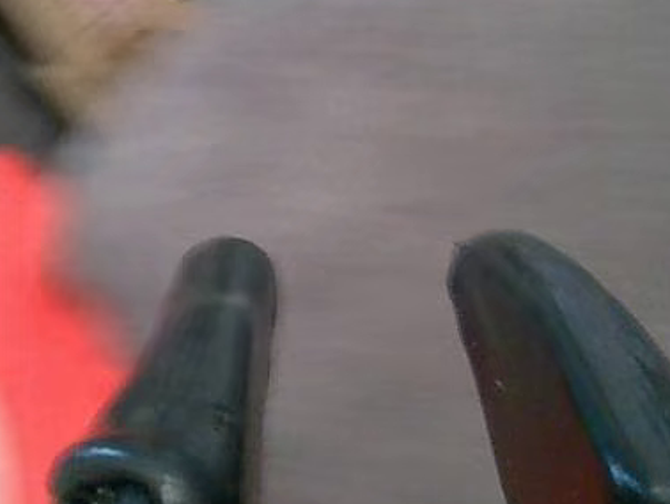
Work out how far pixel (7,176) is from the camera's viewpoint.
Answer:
Around 0.382 metres.
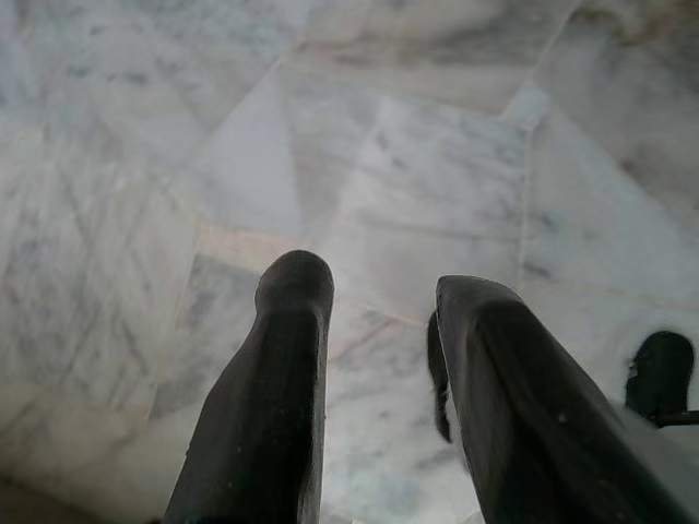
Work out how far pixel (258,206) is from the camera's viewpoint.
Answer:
Around 0.665 metres.
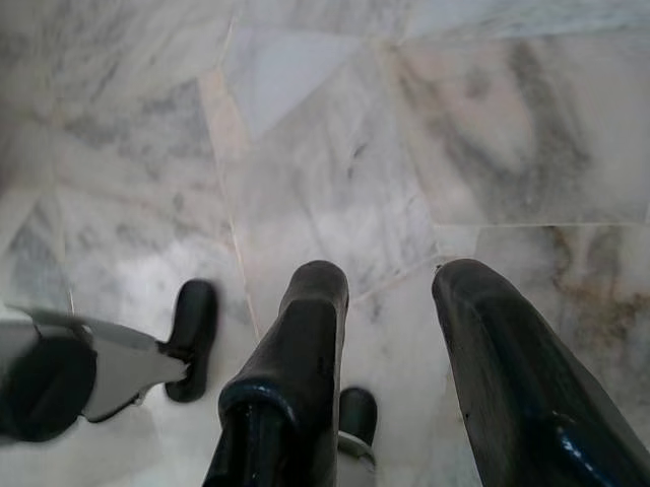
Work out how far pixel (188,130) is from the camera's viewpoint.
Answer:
Around 0.715 metres.
